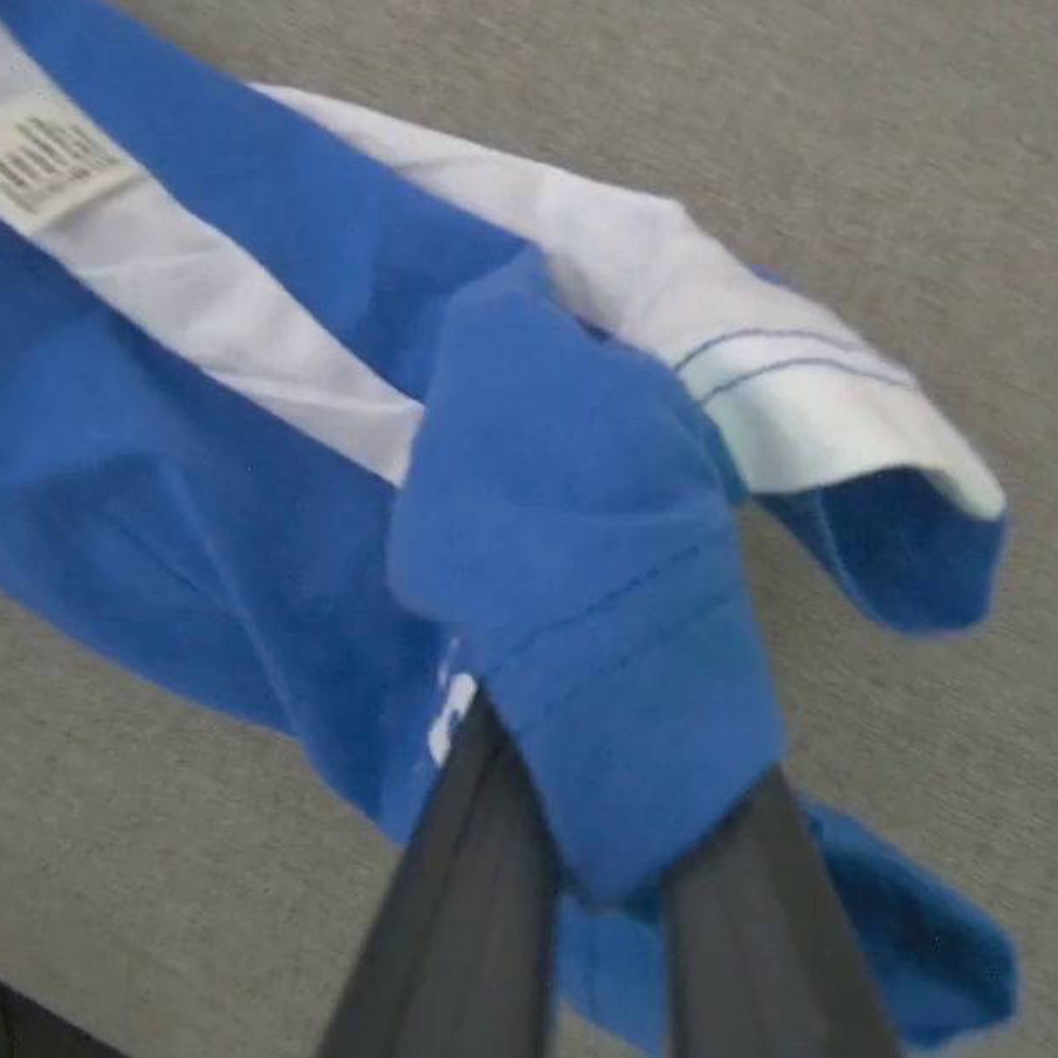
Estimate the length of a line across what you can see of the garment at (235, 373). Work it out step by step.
True span ≈ 12.9 cm
Edges: (82, 644), (379, 119)
Span in pixels = √((379 − 82)² + (644 − 119)²) = 603 px
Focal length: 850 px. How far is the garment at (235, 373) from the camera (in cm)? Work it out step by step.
Depth = focal length × true span / span in pixels = 850 × 12.9 / 603 = 18.2 cm
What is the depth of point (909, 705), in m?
0.189
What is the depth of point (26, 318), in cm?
17.1
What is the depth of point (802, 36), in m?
0.211
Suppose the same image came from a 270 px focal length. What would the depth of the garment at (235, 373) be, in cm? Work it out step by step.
Depth = focal length × true span / span in pixels = 270 × 12.9 / 603 = 5.8 cm
